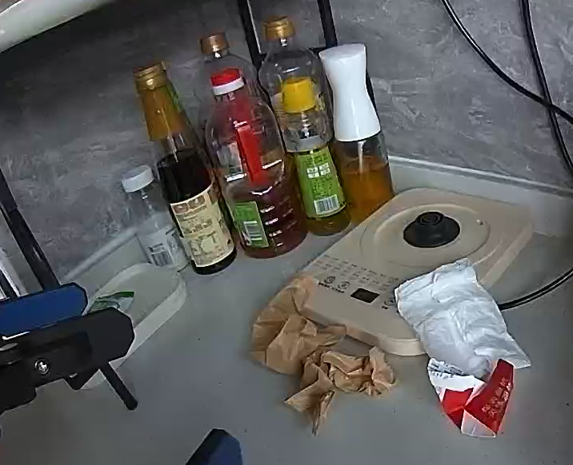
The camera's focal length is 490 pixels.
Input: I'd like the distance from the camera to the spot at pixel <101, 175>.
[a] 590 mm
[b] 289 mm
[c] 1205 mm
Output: a
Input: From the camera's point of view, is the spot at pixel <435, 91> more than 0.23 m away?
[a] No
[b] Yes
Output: b
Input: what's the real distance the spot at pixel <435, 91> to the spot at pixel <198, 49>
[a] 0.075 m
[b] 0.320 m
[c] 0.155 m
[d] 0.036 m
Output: b
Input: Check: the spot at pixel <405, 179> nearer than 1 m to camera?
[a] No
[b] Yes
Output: b
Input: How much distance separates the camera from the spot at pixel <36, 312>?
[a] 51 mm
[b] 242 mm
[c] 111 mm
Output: b
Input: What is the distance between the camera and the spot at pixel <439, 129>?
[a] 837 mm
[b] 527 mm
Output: b
